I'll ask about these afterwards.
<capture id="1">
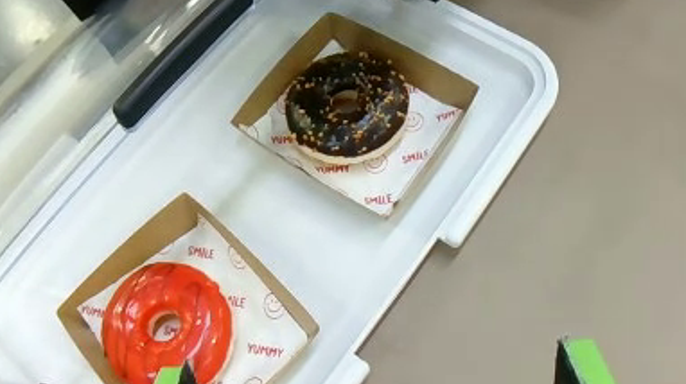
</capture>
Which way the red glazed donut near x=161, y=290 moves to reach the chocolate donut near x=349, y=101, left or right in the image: right.
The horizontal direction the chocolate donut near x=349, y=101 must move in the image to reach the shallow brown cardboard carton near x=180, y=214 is left.
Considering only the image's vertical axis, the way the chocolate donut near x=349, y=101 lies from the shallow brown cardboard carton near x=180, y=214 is up.
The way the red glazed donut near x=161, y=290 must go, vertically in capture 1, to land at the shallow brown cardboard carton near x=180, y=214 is up.
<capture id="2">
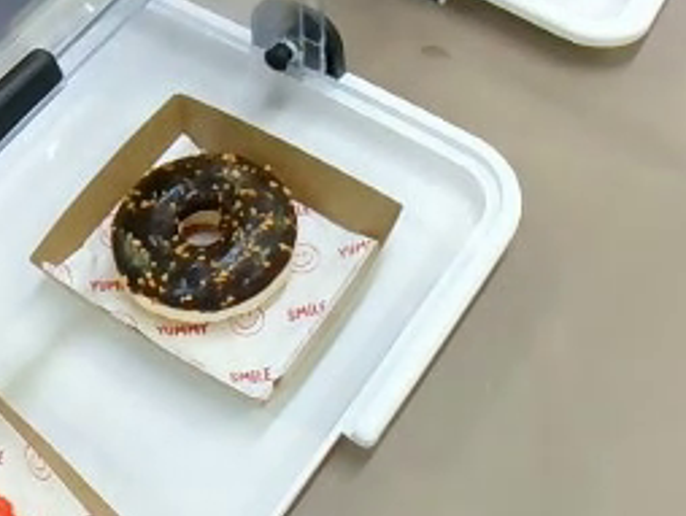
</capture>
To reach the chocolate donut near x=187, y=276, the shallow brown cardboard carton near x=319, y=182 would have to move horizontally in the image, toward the left.
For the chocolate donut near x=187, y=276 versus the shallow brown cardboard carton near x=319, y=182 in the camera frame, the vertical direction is down.
